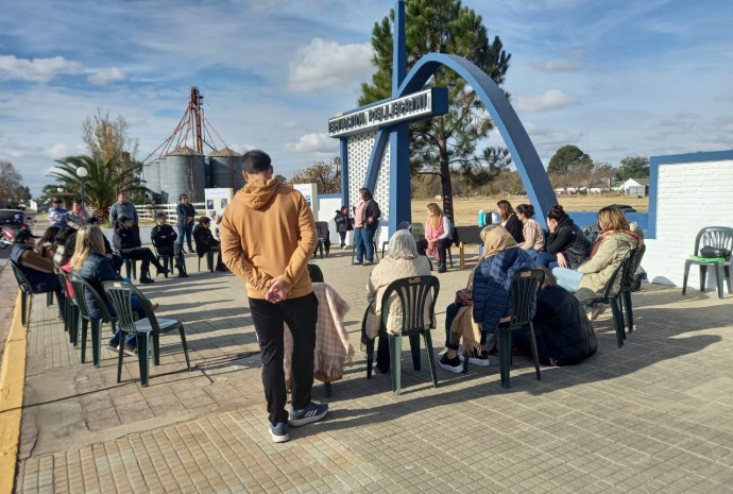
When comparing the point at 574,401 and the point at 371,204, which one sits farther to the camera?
the point at 371,204

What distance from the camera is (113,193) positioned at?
25188 mm

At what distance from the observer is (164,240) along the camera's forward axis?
11.2 meters

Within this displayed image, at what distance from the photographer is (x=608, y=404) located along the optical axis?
3965 millimetres

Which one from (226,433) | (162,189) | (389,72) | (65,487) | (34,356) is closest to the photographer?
(65,487)

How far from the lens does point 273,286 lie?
10.6 ft

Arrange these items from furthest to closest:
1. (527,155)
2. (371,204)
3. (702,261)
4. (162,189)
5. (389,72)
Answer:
1. (162,189)
2. (389,72)
3. (371,204)
4. (527,155)
5. (702,261)

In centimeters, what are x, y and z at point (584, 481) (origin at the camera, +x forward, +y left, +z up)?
(292, -121, -130)

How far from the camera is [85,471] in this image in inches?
128

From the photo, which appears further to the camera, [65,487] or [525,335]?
[525,335]

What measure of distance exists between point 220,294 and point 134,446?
5.83 metres

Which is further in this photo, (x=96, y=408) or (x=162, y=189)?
(x=162, y=189)

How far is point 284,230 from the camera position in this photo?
3352 millimetres

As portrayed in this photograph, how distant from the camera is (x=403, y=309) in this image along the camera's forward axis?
4.22 meters

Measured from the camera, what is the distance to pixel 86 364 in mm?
5359

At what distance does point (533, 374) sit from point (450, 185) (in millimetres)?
17081

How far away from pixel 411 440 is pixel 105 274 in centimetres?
357

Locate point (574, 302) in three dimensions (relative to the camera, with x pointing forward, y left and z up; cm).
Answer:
(488, -192, -51)

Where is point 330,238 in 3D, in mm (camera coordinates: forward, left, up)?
(18906, 1278, 305)

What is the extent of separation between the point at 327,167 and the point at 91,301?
28503 mm

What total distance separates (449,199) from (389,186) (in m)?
7.18

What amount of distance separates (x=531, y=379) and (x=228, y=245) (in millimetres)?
2833

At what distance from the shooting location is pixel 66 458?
135 inches
